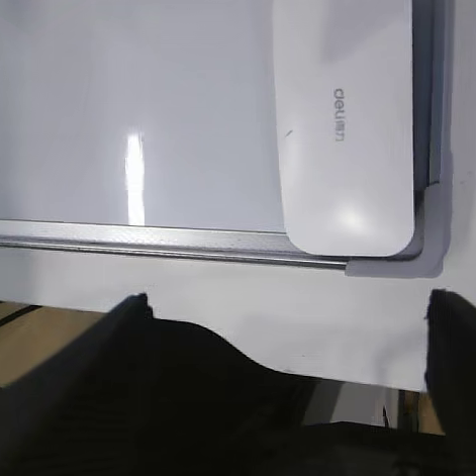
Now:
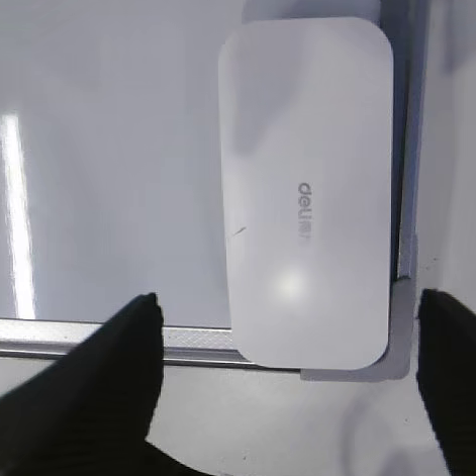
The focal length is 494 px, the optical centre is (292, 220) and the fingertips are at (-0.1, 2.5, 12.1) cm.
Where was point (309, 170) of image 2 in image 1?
[342, 78]
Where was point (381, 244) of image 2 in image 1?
[404, 138]
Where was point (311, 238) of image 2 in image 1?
[345, 136]
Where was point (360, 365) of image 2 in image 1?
[391, 252]
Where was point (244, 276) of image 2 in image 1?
[291, 172]
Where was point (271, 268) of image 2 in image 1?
[313, 165]
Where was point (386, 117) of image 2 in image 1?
[406, 29]
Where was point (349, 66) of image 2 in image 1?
out of view
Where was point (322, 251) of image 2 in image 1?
[356, 149]
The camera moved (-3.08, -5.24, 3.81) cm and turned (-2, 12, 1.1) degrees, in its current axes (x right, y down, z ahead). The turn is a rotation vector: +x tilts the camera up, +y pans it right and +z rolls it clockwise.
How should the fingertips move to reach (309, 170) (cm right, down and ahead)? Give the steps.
In image 1: (342, 78)
Lens distortion: small
Without the rotation = (342, 78) rotated by (2, -12, -1.1) degrees = (235, 59)
Shift in y = 59 - 170 = -111 px
Pixels from centre = 59 - 220 = -161 px
Depth = (focal length * move down - pixels from centre * move ahead) / shift = (494 * (-5.24) - (-161) * 3.81) / (-111) = (-2588.56 - (-613.41)) / (-111) = -1975.15 / (-111) = 17.8 cm
Right of the camera = (x - centre x) * depth / focal length = (309 - 292) * 17.8 / 494 = 0.6 cm
Down from the camera = (y - centre y) * depth / focal length = (170 - 220) * 17.8 / 494 = -1.8 cm
Offset = (right, down, depth) - fingertips = (0.6, -1.8, 17.8) - (-0.1, 2.5, 12.1) = (0.7, -4.3, 5.7) cm
If I closed now, would that point be between the fingertips? no
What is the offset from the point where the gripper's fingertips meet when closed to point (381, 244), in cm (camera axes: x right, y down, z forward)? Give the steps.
In image 1: (404, 138)
Lens distortion: small
Without the rotation = (404, 138) rotated by (2, -12, -1.1) degrees = (297, 121)
Shift in y = 121 - 244 = -123 px
Pixels from centre = 121 - 220 = -99 px
Depth = (focal length * move down - pixels from centre * move ahead) / shift = (494 * (-5.24) - (-99) * 3.81) / (-123) = (-2588.56 - (-377.19)) / (-123) = -2211.37 / (-123) = 18.0 cm
Right of the camera = (x - centre x) * depth / focal length = (381 - 292) * 18.0 / 494 = 3.2 cm
Down from the camera = (y - centre y) * depth / focal length = (244 - 220) * 18.0 / 494 = 0.9 cm
Offset = (right, down, depth) - fingertips = (3.2, 0.9, 18.0) - (-0.1, 2.5, 12.1) = (3.3, -1.6, 5.9) cm
If I closed now, would that point be between the fingertips? no
